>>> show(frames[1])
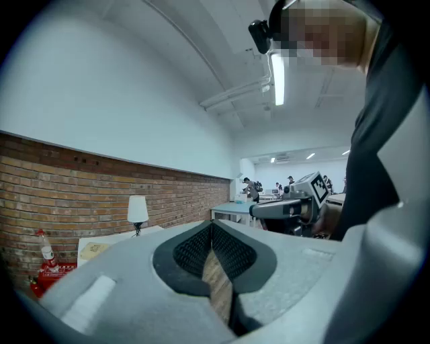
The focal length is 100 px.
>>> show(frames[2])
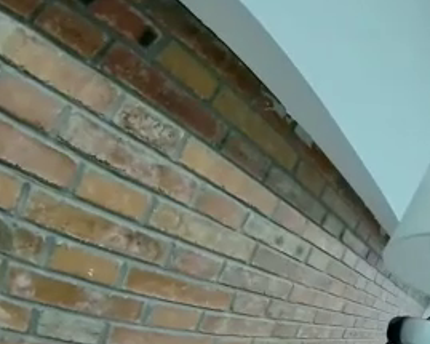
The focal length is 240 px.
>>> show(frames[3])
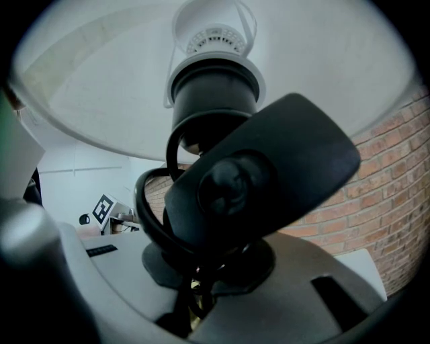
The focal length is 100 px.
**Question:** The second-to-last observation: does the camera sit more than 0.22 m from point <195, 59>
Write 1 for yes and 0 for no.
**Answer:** 1

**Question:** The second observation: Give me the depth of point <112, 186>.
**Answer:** 0.39 m

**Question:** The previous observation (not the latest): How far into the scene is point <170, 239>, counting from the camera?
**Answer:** 0.44 m

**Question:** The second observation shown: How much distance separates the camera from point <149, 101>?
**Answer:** 0.41 m

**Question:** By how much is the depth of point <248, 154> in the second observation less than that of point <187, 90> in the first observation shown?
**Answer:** 0.97 m

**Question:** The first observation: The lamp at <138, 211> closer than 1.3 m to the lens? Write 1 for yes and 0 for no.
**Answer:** 1

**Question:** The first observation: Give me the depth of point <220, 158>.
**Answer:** 2.36 m

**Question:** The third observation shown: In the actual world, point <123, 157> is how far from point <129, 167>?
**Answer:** 0.40 m

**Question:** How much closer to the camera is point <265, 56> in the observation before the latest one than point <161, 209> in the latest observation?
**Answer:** 0.86 m

